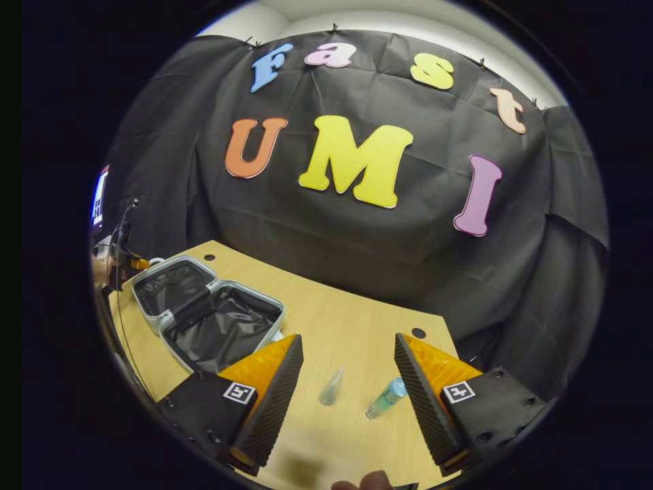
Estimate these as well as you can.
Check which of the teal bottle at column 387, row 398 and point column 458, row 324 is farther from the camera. point column 458, row 324
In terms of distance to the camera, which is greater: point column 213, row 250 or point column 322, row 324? point column 213, row 250
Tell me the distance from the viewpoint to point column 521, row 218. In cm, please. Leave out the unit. 54.9
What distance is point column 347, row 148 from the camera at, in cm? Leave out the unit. 67.2
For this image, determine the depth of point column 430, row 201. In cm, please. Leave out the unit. 62.1
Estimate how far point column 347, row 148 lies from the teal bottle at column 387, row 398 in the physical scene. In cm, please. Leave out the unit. 77.6
